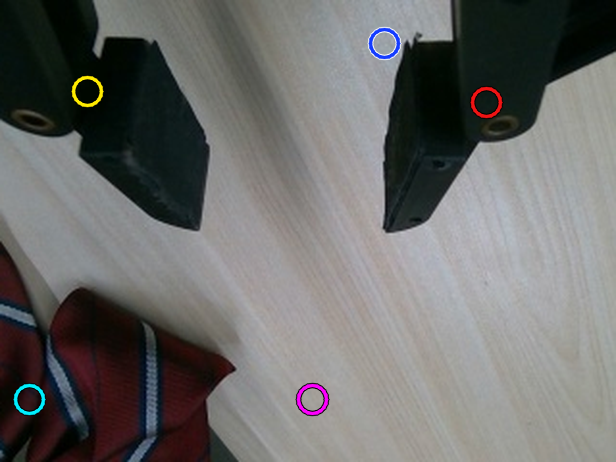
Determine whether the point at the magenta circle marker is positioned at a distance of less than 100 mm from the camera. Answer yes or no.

No

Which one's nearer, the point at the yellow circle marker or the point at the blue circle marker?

The point at the yellow circle marker

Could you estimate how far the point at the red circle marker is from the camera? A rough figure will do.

60 mm

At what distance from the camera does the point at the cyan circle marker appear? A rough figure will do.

153 mm

